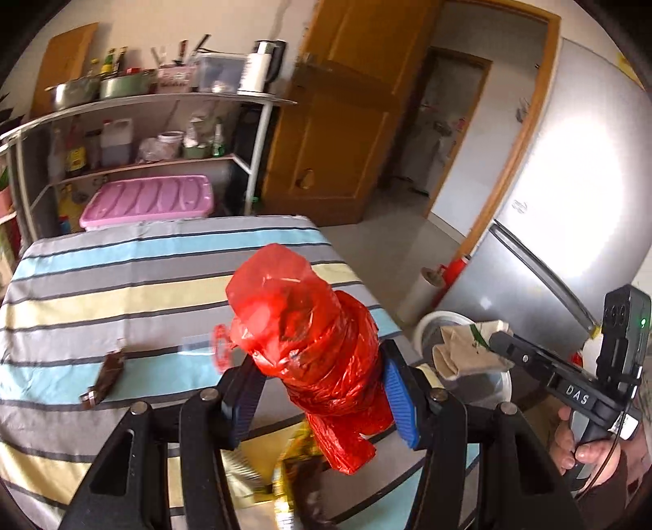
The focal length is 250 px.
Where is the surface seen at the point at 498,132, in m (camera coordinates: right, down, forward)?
(1.638, -1.376, 1.599)

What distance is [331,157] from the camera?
1.252 metres

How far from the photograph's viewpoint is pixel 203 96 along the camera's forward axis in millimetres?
649

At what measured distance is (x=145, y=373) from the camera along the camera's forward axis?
0.184 meters

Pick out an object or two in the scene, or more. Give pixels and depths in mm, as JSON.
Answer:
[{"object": "red bag", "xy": [313, 338], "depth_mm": 86}, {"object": "striped table", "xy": [122, 285], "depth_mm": 244}]

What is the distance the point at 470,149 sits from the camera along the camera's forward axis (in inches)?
73.98

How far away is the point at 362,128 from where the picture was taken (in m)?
1.214

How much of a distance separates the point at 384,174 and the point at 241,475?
10.185 ft

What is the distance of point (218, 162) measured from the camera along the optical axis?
43.22 inches

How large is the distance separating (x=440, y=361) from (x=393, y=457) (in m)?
0.117

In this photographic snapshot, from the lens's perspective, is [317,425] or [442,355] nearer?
[317,425]

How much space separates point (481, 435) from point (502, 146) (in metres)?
2.587

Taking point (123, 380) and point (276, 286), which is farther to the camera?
point (123, 380)

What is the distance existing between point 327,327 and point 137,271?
0.310 meters

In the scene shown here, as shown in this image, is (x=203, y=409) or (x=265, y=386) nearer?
(x=203, y=409)

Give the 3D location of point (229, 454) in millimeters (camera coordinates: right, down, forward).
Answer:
(-72, 135, 150)

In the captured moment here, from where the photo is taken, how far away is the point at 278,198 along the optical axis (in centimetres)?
125.7

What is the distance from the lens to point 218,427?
62 mm
